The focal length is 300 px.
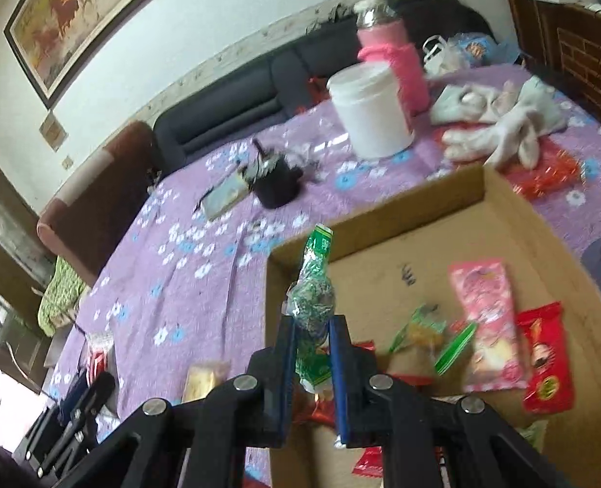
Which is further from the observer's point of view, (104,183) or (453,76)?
(104,183)

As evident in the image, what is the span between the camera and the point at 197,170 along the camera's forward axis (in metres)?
0.65

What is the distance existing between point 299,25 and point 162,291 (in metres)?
1.48

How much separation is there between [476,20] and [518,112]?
1.25 meters

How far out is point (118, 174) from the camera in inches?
55.55

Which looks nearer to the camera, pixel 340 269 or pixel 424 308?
pixel 424 308

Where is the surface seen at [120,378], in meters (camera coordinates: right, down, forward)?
(-0.229, 0.168, 0.298)

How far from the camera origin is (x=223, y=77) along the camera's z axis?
1.38m

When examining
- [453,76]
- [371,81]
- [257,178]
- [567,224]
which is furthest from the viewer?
[453,76]

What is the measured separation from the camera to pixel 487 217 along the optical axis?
217mm

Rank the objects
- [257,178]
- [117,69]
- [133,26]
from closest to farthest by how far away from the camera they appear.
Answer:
[257,178] → [133,26] → [117,69]

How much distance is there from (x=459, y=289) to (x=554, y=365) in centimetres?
8.3

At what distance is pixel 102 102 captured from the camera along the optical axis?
158.2cm

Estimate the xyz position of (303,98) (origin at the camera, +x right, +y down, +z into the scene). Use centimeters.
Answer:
(1.0, -66.1, 123.9)

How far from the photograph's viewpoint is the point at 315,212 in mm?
334

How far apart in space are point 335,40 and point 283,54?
0.851 feet

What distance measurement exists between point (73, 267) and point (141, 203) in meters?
0.54

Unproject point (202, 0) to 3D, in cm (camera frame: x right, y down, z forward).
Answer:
(-54.2, -130.5, 114.1)

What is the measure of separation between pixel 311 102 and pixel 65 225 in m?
1.29

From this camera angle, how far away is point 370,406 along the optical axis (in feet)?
0.23

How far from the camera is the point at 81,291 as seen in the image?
154.4cm

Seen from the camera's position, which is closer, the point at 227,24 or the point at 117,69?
the point at 227,24

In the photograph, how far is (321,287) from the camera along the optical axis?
4.70 inches
